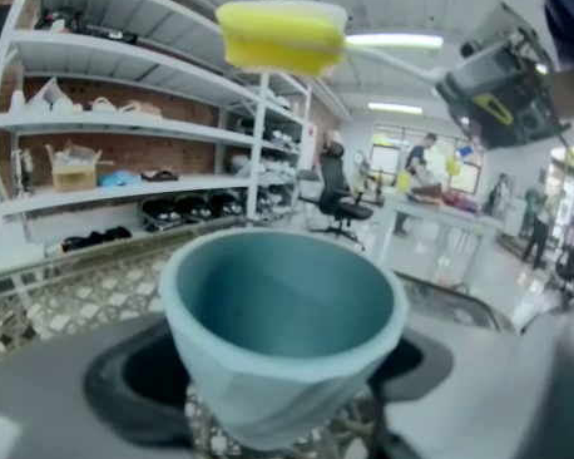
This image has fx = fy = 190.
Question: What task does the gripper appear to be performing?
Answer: Holding or grasping a container.

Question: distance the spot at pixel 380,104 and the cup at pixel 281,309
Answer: A straight line from the spot at pixel 380,104 to the cup at pixel 281,309 would be 4.85 meters long.

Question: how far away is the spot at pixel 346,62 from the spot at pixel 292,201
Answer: A straight line from the spot at pixel 292,201 to the spot at pixel 346,62 would be 2.70 meters long.

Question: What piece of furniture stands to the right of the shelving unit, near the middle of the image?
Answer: A black office chair.

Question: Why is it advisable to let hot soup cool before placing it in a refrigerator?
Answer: Very hot soup can warm the refrigerator and the other food stored inside it.

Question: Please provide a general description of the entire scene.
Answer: The photograph shows a wide-angle view of a bright indoor workspace with metal shelves of assorted items along a brick wall on the left. A light blue-green, faceted container fills the lower foreground, and a yellow object appears at the top. In the background, people are present near a white table, beneath bright ceiling lights.

